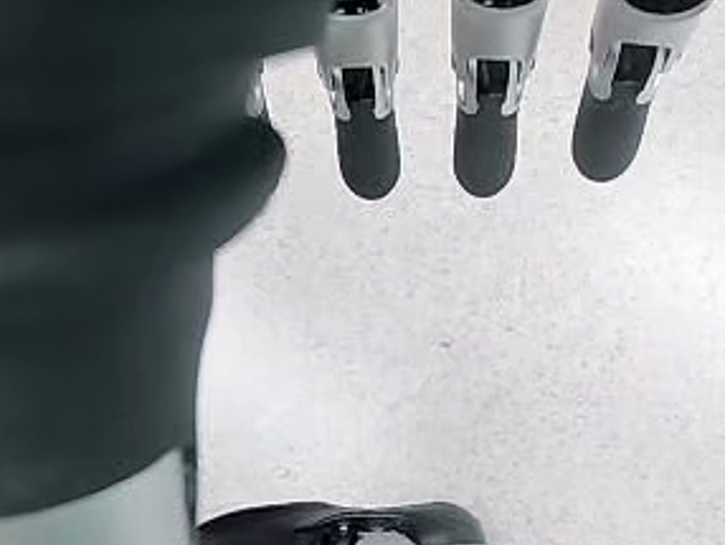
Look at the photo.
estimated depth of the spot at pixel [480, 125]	189 mm
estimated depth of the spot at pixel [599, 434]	501 mm
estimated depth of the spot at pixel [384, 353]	534 mm
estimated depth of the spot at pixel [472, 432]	511 mm
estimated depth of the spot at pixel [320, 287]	555 mm
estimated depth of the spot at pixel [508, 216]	556 mm
